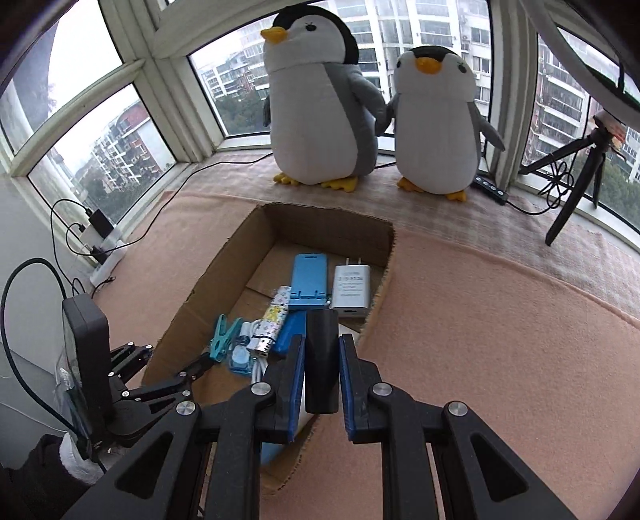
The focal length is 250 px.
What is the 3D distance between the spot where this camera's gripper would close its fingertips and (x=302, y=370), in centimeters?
3.2

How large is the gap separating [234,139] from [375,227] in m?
0.547

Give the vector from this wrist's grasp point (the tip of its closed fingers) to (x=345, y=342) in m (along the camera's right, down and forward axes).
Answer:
(0.010, -0.007, -0.020)

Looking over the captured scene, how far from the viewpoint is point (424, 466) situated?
4.4cm

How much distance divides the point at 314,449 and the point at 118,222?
0.675m

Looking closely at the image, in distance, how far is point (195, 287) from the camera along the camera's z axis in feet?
0.754

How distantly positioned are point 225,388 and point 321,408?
6.43 inches

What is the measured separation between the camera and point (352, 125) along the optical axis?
0.293 m

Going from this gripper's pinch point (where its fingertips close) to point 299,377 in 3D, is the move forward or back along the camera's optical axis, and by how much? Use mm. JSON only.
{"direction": "back", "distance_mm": 41}

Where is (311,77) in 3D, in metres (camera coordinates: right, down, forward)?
(-0.013, -0.260, 0.241)

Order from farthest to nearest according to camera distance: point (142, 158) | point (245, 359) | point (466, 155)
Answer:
point (142, 158), point (466, 155), point (245, 359)

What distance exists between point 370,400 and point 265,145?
0.568 meters

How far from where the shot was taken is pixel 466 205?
0.299m

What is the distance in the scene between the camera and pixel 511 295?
213 mm

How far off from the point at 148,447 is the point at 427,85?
353 mm

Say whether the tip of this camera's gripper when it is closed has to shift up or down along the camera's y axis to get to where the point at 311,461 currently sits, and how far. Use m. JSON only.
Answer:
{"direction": "down", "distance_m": 0.127}

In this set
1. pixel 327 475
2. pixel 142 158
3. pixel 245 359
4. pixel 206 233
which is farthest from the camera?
pixel 142 158

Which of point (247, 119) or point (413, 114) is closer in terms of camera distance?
point (413, 114)

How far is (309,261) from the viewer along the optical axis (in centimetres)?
27.5

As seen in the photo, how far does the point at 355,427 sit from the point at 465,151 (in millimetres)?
320

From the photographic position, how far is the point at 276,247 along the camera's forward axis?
31.4 cm

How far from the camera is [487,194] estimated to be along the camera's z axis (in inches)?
11.81

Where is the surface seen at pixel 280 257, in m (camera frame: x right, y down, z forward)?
(-0.050, -0.025, 0.303)

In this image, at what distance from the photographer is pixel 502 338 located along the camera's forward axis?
0.194m

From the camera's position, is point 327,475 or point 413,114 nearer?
point 327,475

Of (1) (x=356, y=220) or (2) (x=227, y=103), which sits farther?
(2) (x=227, y=103)

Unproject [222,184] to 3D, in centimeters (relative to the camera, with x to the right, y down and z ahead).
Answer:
(-21.1, -19.9, 47.0)
